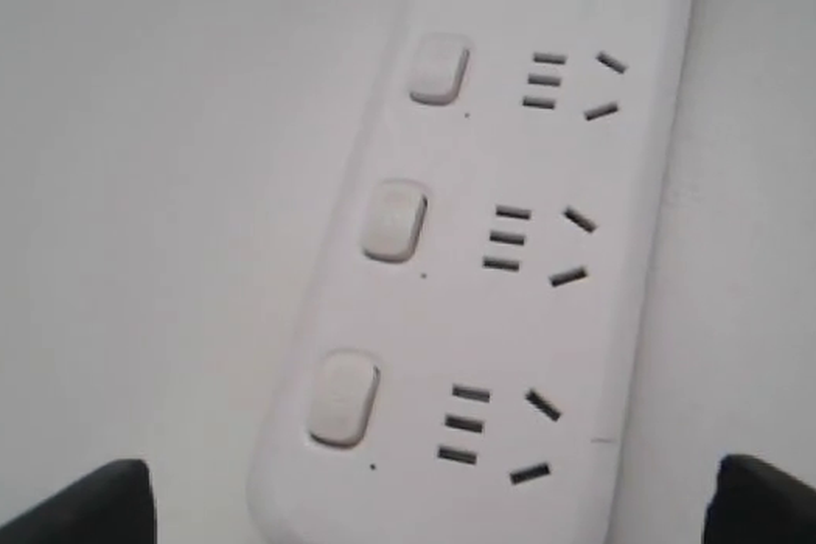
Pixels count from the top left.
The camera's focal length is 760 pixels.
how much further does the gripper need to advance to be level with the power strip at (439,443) 0.032 metres.
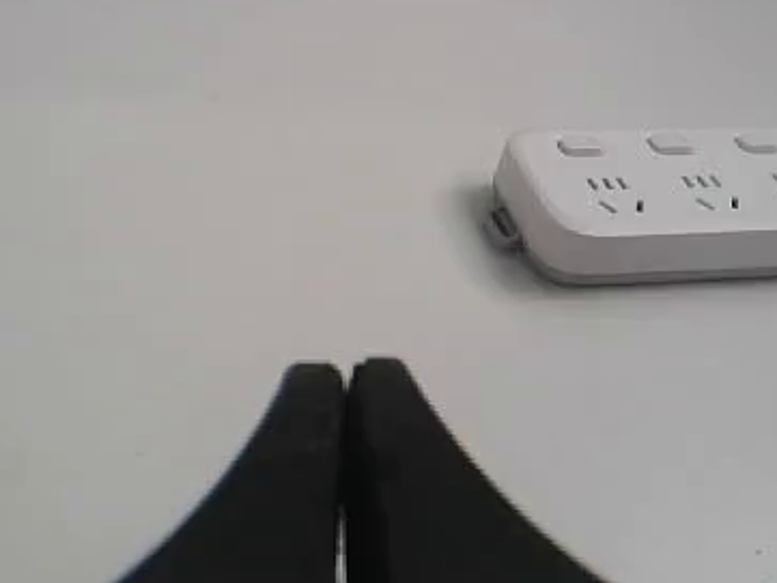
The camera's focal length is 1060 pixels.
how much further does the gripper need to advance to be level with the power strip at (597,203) 0.267 metres.
